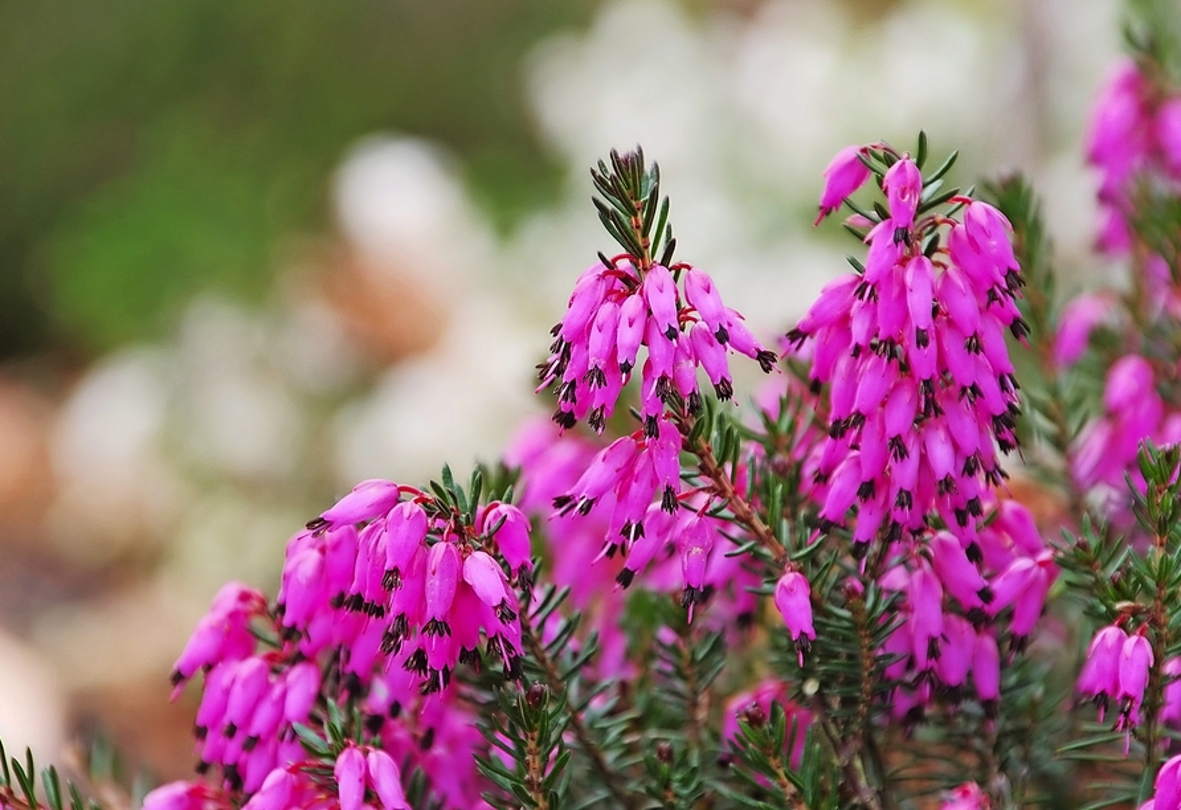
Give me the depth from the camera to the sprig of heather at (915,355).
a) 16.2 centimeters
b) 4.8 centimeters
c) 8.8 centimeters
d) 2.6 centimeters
a)
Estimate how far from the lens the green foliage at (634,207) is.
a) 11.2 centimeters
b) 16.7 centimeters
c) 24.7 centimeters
b)
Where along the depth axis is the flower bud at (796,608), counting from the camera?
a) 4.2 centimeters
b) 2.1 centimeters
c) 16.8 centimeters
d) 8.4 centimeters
c)
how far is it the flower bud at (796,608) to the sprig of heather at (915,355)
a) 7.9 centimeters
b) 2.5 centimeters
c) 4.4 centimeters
b)
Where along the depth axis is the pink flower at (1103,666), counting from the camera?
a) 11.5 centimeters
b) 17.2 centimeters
b)
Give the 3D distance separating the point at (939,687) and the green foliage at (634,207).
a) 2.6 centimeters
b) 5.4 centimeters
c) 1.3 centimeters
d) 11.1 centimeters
b)
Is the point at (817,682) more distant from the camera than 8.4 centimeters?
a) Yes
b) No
a)
